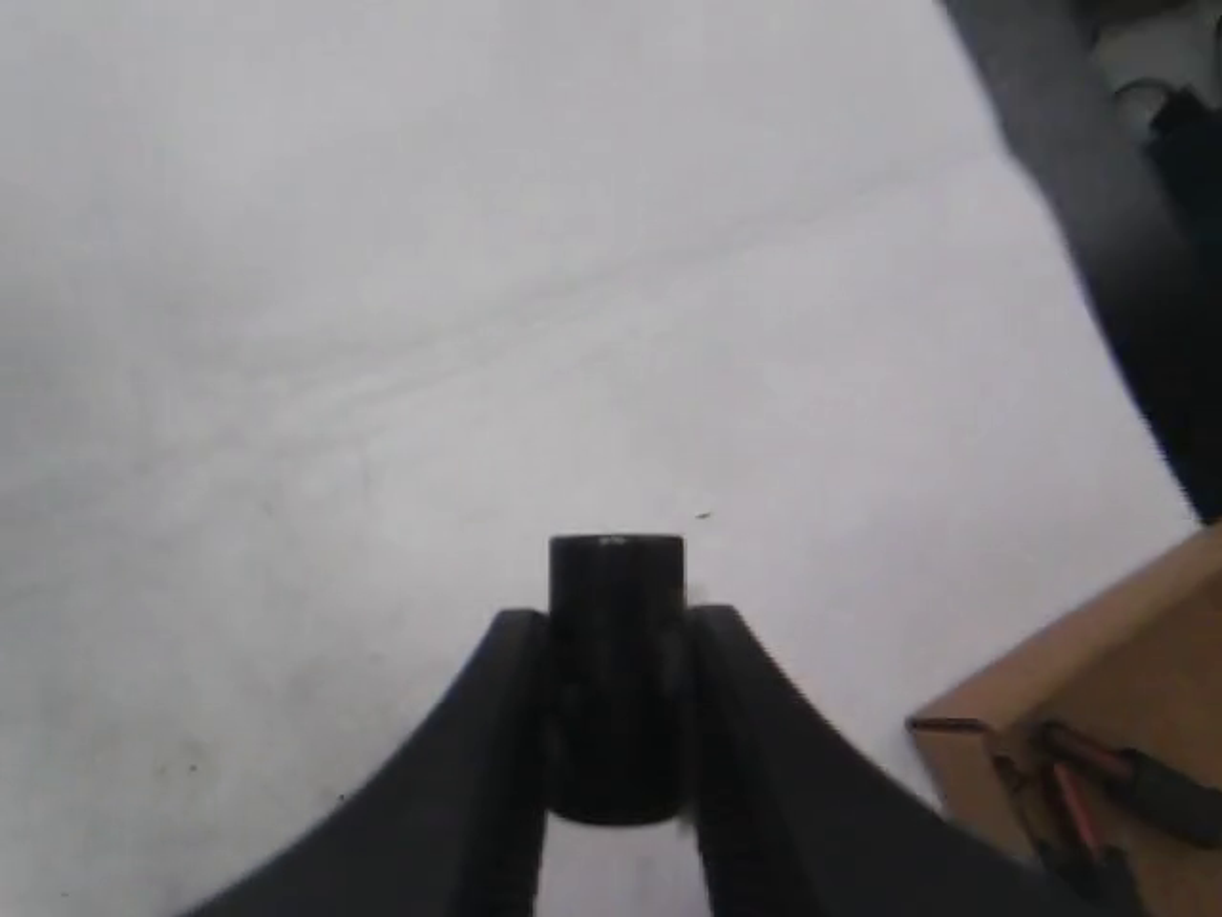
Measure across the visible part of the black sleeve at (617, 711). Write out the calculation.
Physical size ≈ 3.2 cm
Edges: (617, 535), (617, 826)
Size in the image = 826 - 535 = 291 px
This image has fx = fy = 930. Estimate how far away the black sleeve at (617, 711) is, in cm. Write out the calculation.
Distance from the camera = focal length * physical size / size in the image = 930 * 3.2 / 291 = 10.2 cm
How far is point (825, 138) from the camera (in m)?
0.41
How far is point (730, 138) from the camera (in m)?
0.39
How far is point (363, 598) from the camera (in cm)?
30.2
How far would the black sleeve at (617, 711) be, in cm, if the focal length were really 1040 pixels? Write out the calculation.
Distance from the camera = focal length * physical size / size in the image = 1040 * 3.2 / 291 = 11.4 cm
